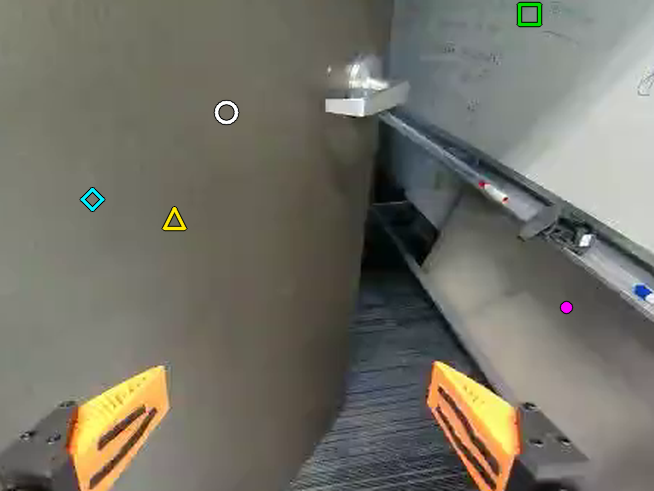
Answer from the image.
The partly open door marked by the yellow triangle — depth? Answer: About 14.4 inches
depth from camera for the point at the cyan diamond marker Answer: About 11.4 inches
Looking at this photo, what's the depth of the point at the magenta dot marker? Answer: About 41.2 inches
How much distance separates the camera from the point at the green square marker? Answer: About 39.5 inches
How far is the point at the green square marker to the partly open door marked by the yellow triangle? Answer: About 42.0 inches
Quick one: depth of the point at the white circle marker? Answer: About 15.0 inches
